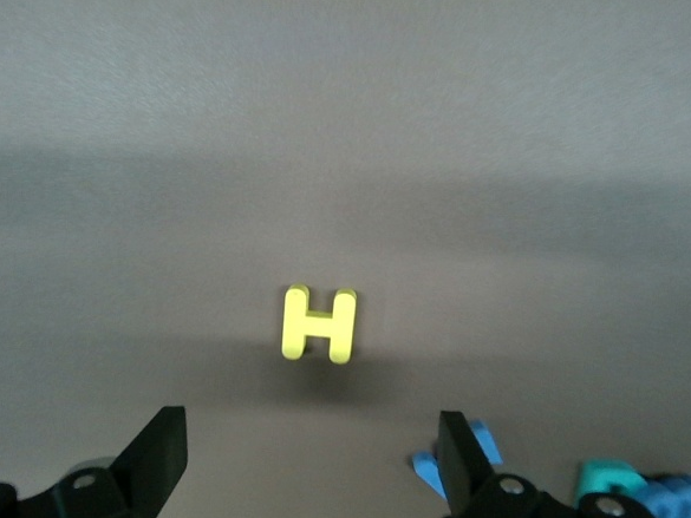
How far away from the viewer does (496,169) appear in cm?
18.1

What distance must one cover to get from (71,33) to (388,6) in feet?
0.392

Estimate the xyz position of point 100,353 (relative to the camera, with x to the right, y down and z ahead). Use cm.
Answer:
(-10.9, 4.2, 20.2)

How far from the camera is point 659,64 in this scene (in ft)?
0.561

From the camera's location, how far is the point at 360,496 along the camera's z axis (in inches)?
8.54

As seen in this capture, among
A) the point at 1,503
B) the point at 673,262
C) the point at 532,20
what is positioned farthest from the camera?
the point at 673,262

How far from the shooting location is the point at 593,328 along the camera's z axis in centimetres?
19.5

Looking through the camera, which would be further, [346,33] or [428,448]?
[428,448]

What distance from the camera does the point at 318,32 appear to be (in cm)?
17.0

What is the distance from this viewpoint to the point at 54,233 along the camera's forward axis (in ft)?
0.621

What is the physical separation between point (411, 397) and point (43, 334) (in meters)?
0.166

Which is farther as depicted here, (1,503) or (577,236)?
(577,236)

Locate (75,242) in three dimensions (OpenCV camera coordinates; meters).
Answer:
(-0.114, -0.007, 0.190)

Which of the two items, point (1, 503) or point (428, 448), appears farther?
point (428, 448)

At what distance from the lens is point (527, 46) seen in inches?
6.70

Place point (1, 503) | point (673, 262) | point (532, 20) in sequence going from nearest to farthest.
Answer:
point (1, 503), point (532, 20), point (673, 262)

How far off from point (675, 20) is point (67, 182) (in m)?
0.240

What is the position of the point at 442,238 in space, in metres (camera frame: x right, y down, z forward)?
(0.039, -0.008, 0.187)

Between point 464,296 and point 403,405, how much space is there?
57 mm

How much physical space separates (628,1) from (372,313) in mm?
151

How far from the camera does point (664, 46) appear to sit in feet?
0.556

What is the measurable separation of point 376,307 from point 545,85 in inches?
4.28

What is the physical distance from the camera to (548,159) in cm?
17.9
